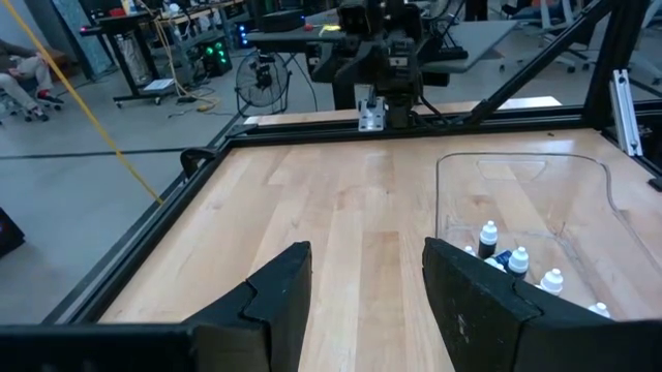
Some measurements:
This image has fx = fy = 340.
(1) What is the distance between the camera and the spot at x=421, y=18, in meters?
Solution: 0.57
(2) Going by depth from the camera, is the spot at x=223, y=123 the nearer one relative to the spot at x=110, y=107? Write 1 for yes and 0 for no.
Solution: 1
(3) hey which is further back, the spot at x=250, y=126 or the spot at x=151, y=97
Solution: spot at x=151, y=97
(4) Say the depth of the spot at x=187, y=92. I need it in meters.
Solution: 3.92
